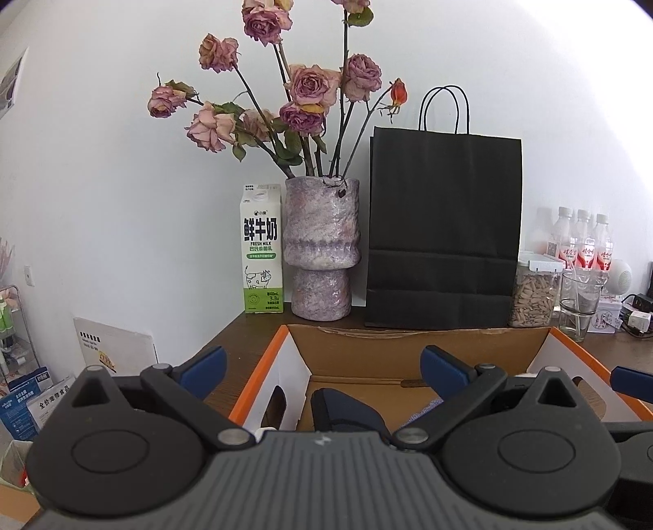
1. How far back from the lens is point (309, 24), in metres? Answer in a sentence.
The z-distance from the camera to point (309, 24) is 0.495 metres.
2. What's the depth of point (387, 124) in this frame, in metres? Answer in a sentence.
The distance from the camera to point (387, 124) is 0.526 metres.
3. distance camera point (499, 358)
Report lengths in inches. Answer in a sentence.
From where the picture was taken, point (499, 358) is about 12.3 inches away.
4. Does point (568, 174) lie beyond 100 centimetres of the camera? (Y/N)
N
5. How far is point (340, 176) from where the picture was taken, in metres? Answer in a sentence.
From where the picture was taken, point (340, 176) is about 0.466 metres away.
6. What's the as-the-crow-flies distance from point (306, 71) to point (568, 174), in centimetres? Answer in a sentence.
The estimated distance from point (568, 174) to point (306, 71) is 57.0 centimetres.
